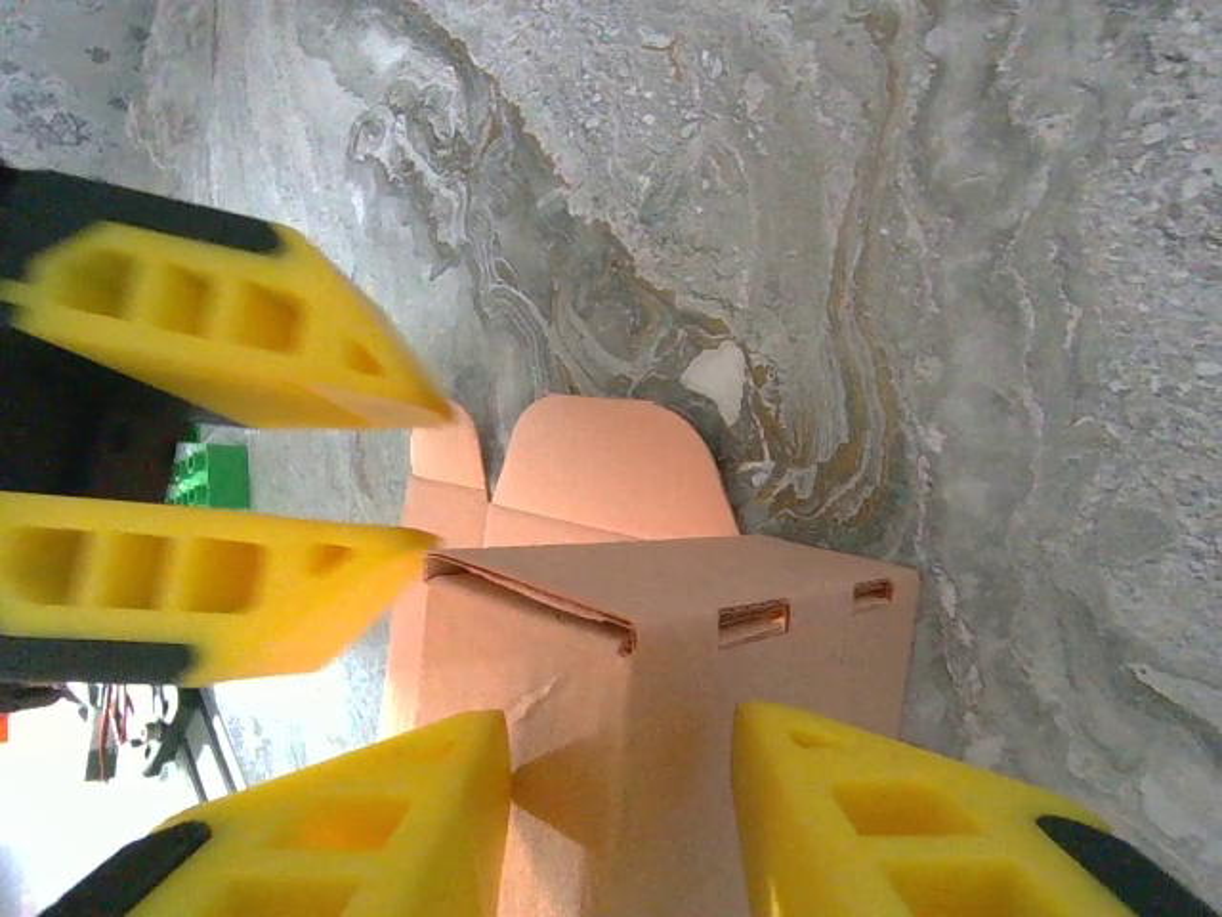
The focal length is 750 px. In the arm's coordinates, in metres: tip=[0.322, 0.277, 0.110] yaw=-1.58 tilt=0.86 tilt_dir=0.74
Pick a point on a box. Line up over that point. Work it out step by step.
Box: at (650, 671)
Spot straight below the gripper: (622, 741)
Gap right in the image: about 0.005 m
Gap up in the image: about 0.009 m
Image right, in the arm's axes = (cos(yaw), sin(yaw)) = (cos(-1.58), sin(-1.58)) = (-0.009, -1.000)
Image up, in the arm's axes = (-sin(yaw), cos(yaw)) = (1.000, -0.009)
Move = gap right * image right + gap up * image up = 0.005 * (-0.009, -1.000) + 0.009 * (1.000, -0.009) = (0.009, -0.005) m
Target = tip + move = (0.322, 0.277) + (0.009, -0.005) = (0.331, 0.272) m
Distance to move = sqrt(0.009^2 + (-0.005)^2) = 0.010 m
Lined up before the move (within 0.02 m)? 0.010 < 0.02, so yes
